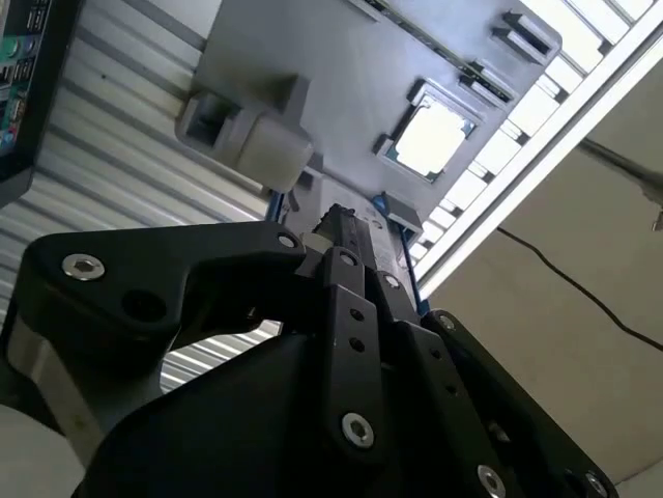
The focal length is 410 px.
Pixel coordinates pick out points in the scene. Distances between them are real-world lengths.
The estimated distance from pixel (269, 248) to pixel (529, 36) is 26.1 centimetres.
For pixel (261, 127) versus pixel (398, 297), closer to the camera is pixel (398, 297).
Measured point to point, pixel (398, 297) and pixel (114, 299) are 7.9 centimetres apart.
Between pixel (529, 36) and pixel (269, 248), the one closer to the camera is pixel (269, 248).
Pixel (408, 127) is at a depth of 30.3 centimetres.
